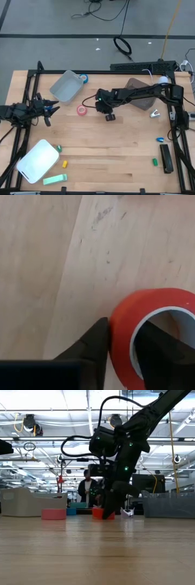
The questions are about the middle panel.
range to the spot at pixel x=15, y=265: 11 centimetres
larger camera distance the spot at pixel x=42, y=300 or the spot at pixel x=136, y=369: the spot at pixel x=42, y=300
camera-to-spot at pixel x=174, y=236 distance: 12 centimetres
